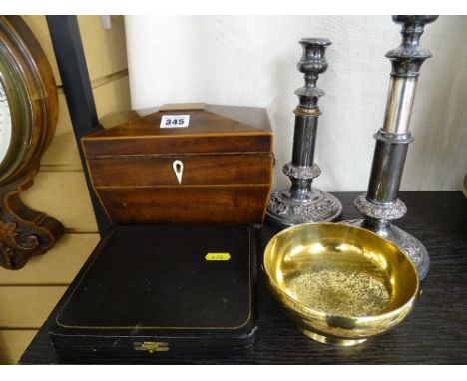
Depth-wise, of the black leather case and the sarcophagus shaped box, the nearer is the black leather case.
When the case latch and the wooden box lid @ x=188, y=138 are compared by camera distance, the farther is the wooden box lid.
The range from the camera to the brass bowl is 17.5 inches.
